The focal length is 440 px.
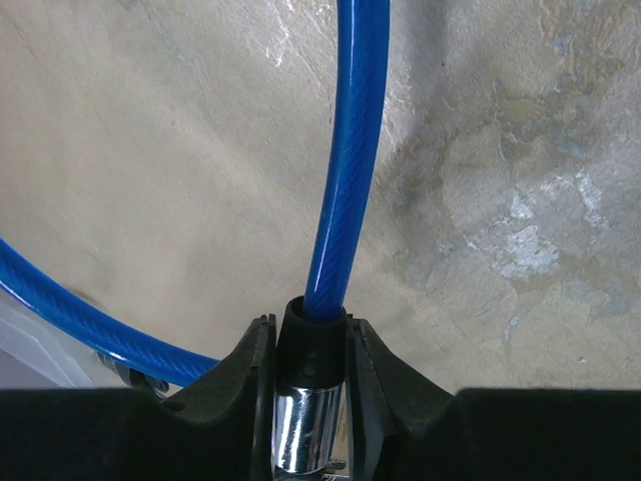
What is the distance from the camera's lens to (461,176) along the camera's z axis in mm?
142

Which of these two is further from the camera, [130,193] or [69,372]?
[69,372]

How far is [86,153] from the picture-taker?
24.3 centimetres

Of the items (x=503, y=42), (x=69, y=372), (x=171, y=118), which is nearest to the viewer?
(x=503, y=42)

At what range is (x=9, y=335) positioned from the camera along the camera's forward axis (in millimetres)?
470

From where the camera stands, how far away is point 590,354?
163mm

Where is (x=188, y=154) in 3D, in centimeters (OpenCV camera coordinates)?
(-6.1, -3.9, 20.1)

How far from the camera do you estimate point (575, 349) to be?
0.17m

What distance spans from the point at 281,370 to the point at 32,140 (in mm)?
233

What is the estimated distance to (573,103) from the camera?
11.3cm

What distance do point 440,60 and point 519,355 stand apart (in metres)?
0.12

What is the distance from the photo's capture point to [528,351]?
0.582ft

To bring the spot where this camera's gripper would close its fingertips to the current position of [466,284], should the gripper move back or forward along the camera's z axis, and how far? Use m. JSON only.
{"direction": "forward", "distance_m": 0.023}

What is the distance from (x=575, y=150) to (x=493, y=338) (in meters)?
0.09

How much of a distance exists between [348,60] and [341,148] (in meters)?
0.02

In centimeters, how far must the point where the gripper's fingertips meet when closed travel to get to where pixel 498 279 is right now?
7.1

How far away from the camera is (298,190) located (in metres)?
0.18

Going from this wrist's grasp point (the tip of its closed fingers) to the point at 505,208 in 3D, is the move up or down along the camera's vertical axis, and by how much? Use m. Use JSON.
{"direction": "up", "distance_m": 0.038}

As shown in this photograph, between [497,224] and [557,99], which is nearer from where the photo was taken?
[557,99]

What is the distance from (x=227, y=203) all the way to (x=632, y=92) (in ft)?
0.53

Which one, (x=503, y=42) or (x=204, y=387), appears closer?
(x=204, y=387)

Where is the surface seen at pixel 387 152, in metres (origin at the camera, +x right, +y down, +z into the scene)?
(0.023, -0.030, 0.150)

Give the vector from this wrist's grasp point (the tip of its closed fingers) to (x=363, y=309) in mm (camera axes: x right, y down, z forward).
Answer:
(23, 5, 64)

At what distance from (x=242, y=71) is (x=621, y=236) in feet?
0.44

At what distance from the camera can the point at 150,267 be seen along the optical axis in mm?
295

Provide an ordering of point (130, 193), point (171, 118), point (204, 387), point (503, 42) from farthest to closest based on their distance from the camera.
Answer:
point (130, 193), point (171, 118), point (503, 42), point (204, 387)

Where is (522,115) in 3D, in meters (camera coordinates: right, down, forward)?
(0.056, -0.035, 0.121)
